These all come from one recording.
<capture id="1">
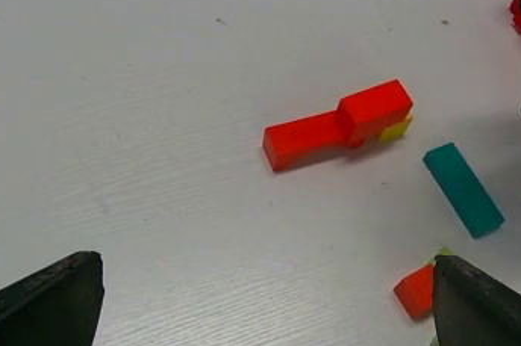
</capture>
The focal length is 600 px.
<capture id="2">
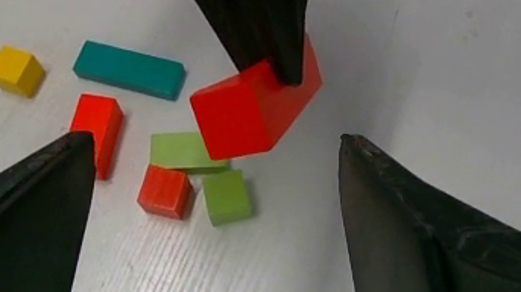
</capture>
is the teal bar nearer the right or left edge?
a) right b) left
b
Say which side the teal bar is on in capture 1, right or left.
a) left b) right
b
